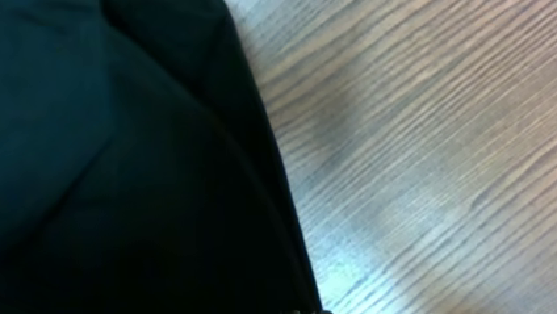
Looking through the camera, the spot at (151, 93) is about 0.260 metres away.
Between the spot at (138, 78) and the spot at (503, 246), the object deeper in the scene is the spot at (503, 246).
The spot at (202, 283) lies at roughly 0.281 metres from the camera.
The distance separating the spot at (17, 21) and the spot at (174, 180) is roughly 0.122 metres.
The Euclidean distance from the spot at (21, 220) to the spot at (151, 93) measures 0.113 metres.
